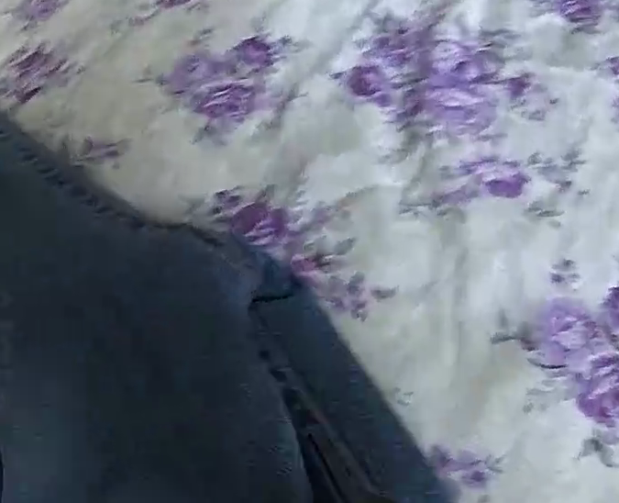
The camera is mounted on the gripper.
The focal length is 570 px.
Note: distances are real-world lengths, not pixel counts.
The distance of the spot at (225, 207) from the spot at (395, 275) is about 2.3 inches.
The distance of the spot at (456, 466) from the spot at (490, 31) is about 6.0 inches.
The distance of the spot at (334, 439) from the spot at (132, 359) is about 2.1 inches.
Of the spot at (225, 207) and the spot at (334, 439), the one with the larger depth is the spot at (225, 207).
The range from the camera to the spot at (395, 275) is 6.1 inches.
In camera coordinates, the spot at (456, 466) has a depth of 4.9 inches.
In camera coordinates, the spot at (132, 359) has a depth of 5.2 inches.
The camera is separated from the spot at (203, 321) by 5.2 inches.
